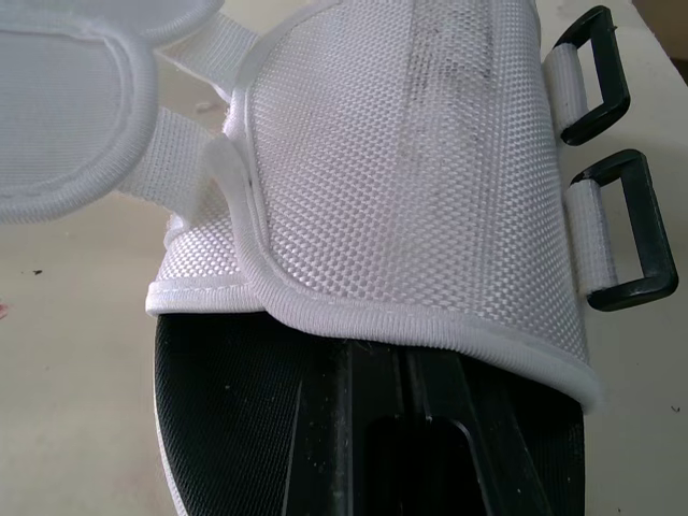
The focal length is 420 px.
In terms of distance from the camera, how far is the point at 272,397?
3.49 inches

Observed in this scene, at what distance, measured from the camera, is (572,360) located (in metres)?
0.075

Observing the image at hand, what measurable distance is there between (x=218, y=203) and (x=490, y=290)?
5.9 cm

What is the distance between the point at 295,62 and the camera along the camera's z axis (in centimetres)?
10.1

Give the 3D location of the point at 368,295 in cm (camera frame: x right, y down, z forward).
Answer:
(0.4, 0.6, 6.9)

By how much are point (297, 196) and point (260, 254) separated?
0.014 metres

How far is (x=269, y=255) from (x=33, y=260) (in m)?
0.100

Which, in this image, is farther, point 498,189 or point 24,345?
point 24,345

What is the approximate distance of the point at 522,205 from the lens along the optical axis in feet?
0.266

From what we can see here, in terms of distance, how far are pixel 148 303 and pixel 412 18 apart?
8.9 centimetres

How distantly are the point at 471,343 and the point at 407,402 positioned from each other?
0.014m

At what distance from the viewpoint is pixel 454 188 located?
78mm

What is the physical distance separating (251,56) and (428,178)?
6.1 centimetres

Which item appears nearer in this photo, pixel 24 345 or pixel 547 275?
pixel 547 275

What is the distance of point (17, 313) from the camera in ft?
0.401

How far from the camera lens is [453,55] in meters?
0.091

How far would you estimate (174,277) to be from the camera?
9.1 cm

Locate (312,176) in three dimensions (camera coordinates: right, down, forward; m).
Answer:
(-0.007, -0.016, 0.084)

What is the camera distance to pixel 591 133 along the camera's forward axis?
117 millimetres

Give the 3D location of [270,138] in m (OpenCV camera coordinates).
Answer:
(-0.017, -0.027, 0.093)
